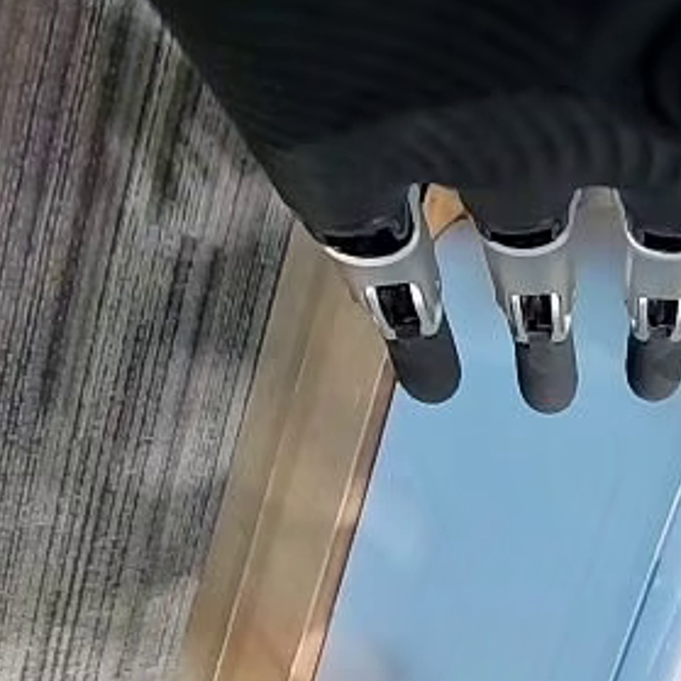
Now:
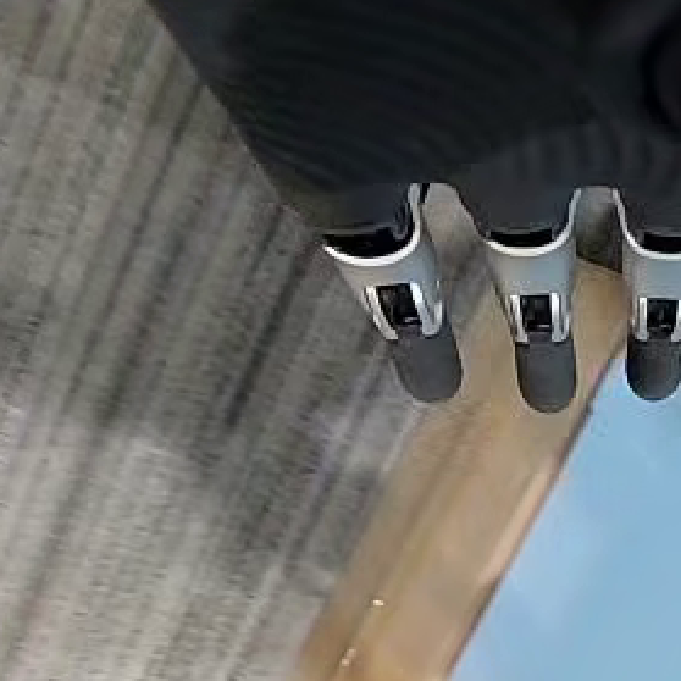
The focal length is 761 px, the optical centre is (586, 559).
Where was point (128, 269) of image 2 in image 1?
out of view
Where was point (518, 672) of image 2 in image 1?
[388, 581]
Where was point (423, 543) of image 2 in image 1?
[279, 488]
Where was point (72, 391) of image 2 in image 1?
out of view
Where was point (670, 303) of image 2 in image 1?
on the gripper
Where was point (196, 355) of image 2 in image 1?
out of view
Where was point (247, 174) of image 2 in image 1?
out of view
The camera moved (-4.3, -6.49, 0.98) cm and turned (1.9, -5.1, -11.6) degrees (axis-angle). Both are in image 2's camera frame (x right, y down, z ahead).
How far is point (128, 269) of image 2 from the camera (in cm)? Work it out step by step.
Match in image 1: out of view, so can't triangulate
Depth by eye ≈ 51.9 cm
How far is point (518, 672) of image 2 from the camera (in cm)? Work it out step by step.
Match in image 1: (388, 581)
Lens distortion: small
Without the rotation = (388, 581) rotated by (-1.9, 5.1, 11.6) degrees = (455, 573)
Parallax in y = 573 - 672 = -99 px
Pixels from centre = 573 - 559 = 14 px
Depth = (focal length * move down - pixels from centre * move ahead) / parallax = (761 * (-6.49) - 14 * 0.98) / (-99) = (-4938.89 - 13.72) / (-99) = -4952.61 / (-99) = 50.0 cm
